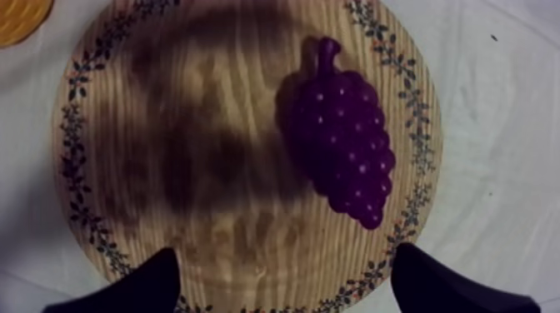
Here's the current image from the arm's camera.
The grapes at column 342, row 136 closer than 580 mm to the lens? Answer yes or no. yes
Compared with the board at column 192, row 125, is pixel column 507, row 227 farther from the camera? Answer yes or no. yes
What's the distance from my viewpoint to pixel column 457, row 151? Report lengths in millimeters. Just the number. 282
